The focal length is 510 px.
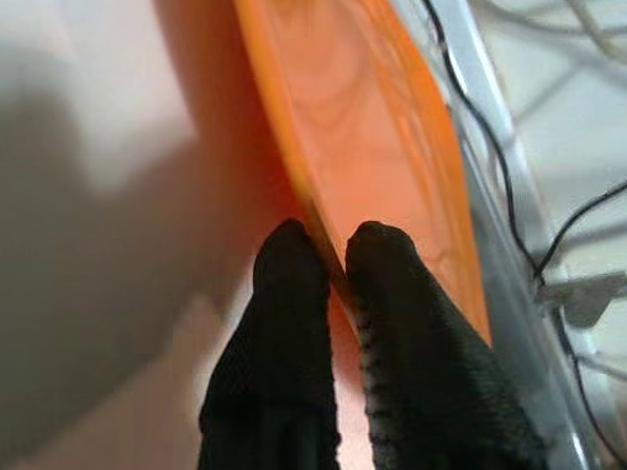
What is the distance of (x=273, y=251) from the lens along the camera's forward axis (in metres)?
0.084

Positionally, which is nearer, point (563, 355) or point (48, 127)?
point (48, 127)

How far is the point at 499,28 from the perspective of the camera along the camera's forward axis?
42.6cm

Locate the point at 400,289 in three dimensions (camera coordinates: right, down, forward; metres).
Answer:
(0.013, 0.008, 0.076)

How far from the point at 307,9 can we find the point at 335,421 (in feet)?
0.457

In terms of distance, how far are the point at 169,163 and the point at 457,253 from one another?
15.6cm

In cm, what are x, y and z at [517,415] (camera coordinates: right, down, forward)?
(2.5, 2.2, 6.3)

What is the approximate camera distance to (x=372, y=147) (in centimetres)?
18.3

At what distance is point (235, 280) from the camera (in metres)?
0.106

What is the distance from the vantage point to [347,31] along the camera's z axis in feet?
0.610

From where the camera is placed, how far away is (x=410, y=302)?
0.073 metres

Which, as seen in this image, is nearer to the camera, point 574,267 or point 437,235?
point 437,235

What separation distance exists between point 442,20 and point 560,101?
13.6 centimetres

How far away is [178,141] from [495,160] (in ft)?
1.422

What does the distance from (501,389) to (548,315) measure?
533 millimetres

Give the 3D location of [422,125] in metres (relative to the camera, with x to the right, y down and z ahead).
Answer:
(0.047, -0.048, 0.218)

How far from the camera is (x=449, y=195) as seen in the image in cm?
22.9

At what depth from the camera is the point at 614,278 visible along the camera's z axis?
1.639 ft

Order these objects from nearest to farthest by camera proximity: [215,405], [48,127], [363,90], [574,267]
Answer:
[215,405]
[48,127]
[363,90]
[574,267]

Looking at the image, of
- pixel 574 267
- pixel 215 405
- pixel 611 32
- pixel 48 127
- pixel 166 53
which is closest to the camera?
pixel 215 405

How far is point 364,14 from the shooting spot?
199 millimetres

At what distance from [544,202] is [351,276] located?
0.494 meters

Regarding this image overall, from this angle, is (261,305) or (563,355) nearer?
(261,305)
